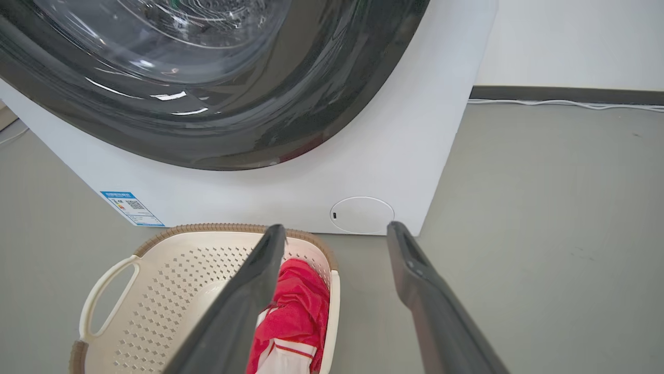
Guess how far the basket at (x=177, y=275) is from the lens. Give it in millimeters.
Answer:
Around 404 mm.
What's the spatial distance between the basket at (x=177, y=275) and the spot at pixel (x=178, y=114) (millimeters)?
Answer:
Around 272 mm.
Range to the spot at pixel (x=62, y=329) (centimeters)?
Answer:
Around 41.2 cm.
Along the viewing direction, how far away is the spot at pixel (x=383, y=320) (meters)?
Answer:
Around 0.396 m.
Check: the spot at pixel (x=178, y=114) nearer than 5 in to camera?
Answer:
No.
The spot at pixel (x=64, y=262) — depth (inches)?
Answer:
Around 19.4 in.
